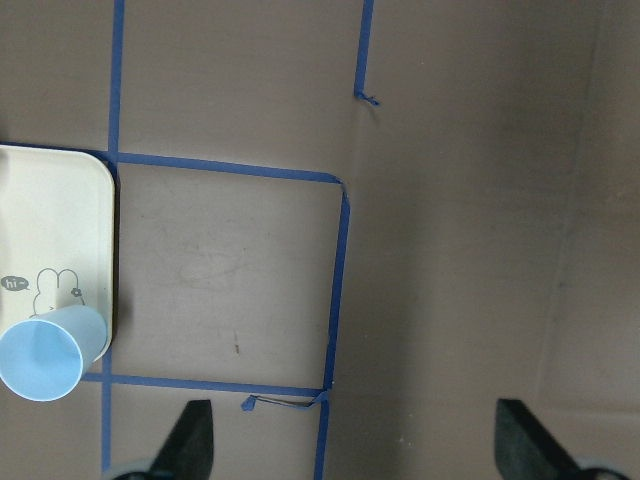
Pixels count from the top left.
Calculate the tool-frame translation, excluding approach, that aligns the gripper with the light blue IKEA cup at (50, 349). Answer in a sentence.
Shift 0.275 m to the left and 0.076 m down.
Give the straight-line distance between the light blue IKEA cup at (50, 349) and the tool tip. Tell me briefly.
Roughly 0.400 m.
